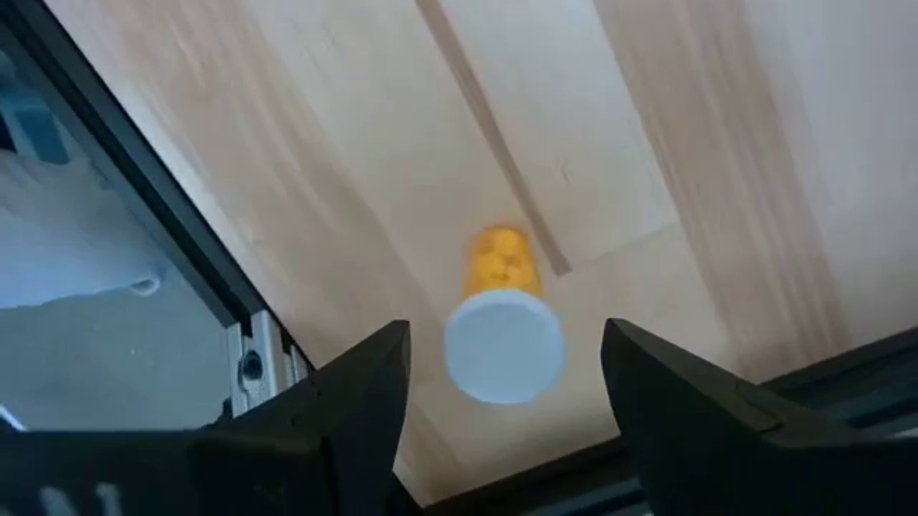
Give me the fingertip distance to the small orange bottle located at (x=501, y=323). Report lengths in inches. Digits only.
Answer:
0.6
